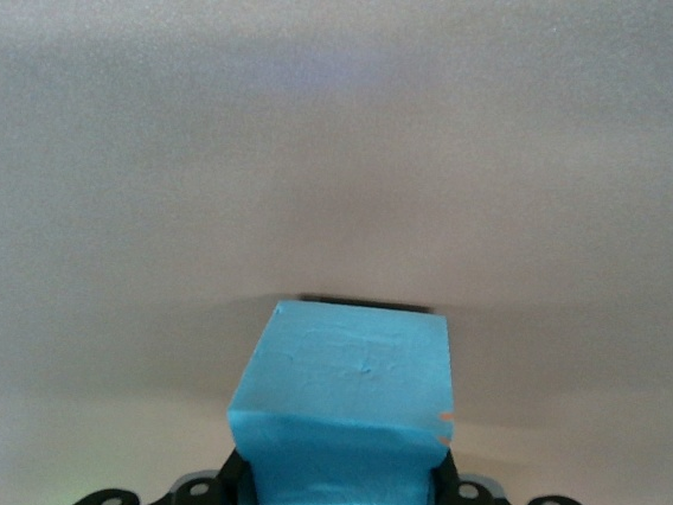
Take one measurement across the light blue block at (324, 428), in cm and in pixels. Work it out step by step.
Actual size ≈ 5.8 cm
Opposite edges: (229, 419), (448, 440)
Size in pixels = √((448 − 229)² + (440 − 419)²) = 220 px
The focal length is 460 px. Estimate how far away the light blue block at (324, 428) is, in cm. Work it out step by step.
Depth = focal length × actual size ÷ size in pixels = 460 × 5.8 ÷ 220 = 12.1 cm
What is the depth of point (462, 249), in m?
0.162
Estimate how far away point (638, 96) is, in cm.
13.2
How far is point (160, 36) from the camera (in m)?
0.132
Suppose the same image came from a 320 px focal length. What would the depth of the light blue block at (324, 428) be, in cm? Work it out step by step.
Depth = focal length × actual size ÷ size in pixels = 320 × 5.8 ÷ 220 = 8.4 cm
